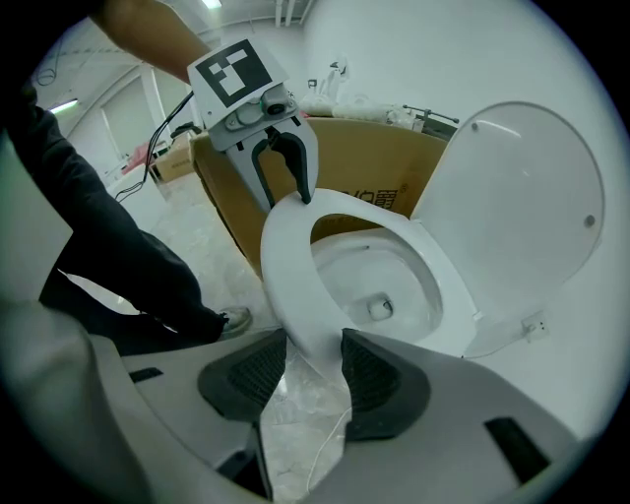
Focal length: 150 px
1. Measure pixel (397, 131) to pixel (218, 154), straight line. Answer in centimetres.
44.1 centimetres
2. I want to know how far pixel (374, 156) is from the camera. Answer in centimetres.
34.6 centimetres
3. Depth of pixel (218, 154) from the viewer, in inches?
10.0 inches
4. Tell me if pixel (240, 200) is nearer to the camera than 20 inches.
yes
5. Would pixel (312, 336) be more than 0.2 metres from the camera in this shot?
no
